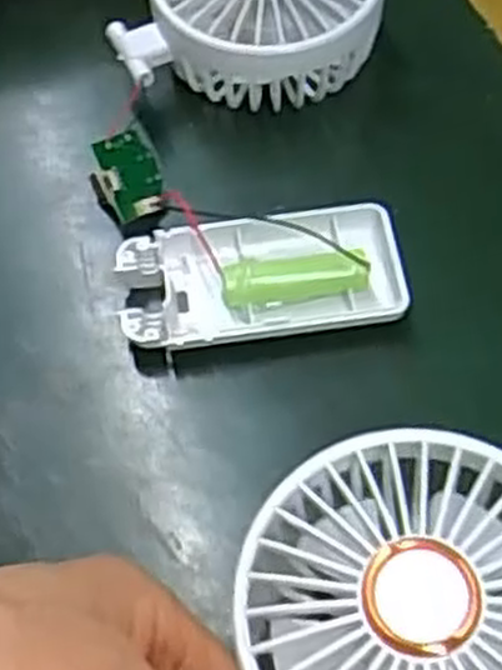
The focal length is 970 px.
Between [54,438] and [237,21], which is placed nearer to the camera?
[54,438]

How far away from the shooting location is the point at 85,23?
0.409 m

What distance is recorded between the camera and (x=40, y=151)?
1.212ft

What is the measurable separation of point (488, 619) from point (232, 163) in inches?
8.24

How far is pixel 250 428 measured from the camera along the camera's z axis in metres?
0.314

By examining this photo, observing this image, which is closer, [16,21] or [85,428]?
[85,428]

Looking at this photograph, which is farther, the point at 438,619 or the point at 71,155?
the point at 71,155

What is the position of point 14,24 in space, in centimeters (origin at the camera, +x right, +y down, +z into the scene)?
(-10.1, -13.3, 41.1)

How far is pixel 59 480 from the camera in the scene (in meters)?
0.300

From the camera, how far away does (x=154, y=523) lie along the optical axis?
29.5 centimetres

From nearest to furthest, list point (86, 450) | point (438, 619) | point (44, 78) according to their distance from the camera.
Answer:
point (438, 619) → point (86, 450) → point (44, 78)

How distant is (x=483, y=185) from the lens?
355 mm

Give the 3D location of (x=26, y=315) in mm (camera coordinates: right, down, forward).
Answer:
(-77, -7, 334)

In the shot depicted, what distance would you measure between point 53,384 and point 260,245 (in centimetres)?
8.5

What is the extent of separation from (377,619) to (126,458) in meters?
0.112

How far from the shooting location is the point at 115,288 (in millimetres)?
336

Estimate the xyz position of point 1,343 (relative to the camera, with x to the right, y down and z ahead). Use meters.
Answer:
(-0.084, 0.003, 0.328)

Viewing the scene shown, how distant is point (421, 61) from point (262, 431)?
0.548ft

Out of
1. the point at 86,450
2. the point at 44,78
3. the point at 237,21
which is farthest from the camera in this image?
the point at 44,78

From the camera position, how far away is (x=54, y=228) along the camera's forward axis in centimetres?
35.2

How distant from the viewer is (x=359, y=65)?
38.0 centimetres

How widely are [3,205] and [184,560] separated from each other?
15.1 cm
